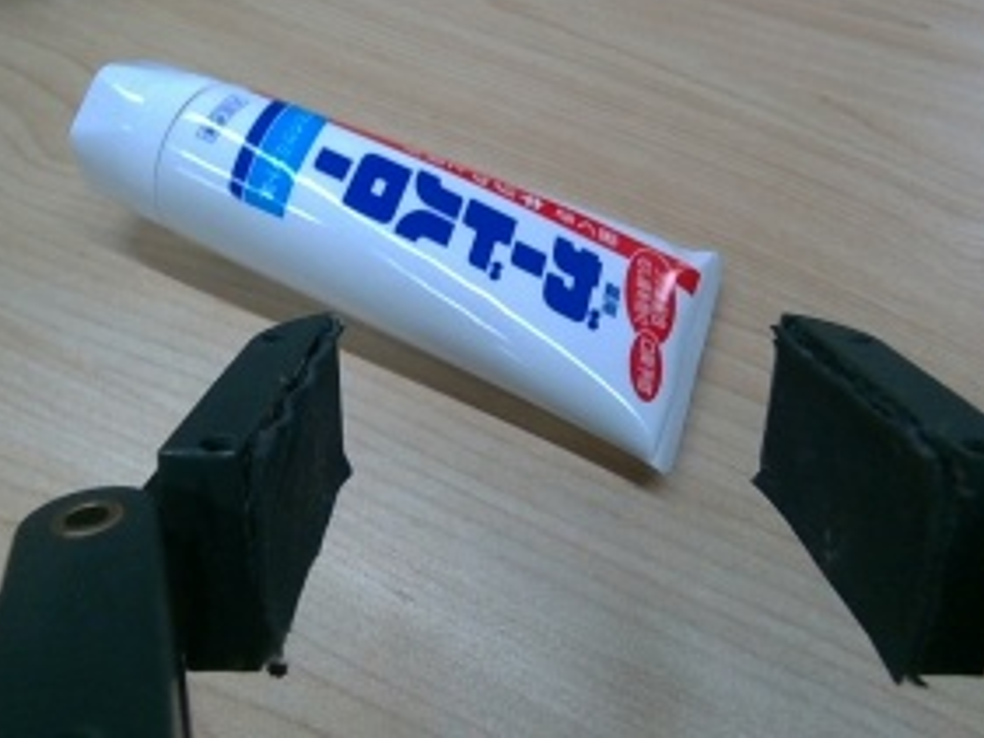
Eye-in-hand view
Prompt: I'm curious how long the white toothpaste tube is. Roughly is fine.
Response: roughly 15 cm

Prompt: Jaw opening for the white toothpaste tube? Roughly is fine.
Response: roughly 4 cm

